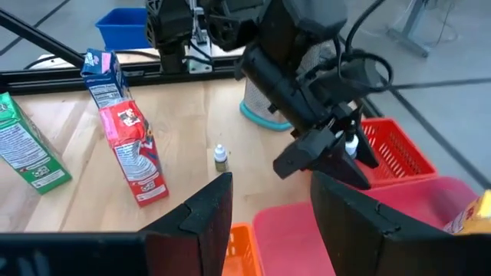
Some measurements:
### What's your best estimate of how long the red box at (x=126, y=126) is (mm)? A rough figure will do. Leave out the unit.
134

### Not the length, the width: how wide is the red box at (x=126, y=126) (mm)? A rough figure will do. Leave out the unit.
47

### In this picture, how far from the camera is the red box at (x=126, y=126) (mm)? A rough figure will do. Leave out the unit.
272

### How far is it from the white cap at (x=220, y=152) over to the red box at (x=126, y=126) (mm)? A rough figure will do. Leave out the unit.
129

